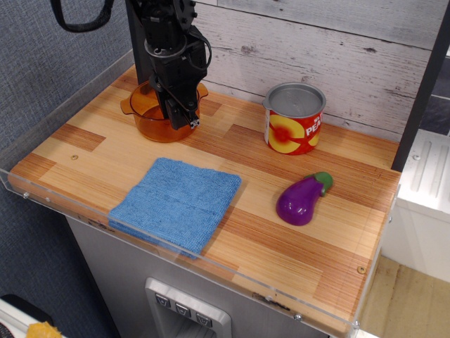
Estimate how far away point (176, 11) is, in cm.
36.3
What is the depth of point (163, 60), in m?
0.405
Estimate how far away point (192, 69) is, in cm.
43.1
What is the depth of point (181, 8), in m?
0.367
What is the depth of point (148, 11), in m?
0.376
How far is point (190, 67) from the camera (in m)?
0.428
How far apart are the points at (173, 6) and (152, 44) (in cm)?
4.0
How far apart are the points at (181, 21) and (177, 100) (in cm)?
8.9
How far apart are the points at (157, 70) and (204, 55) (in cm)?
5.1
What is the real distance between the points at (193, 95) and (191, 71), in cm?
2.6
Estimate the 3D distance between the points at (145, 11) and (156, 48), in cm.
3.5
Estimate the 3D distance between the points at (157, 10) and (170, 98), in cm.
12.6
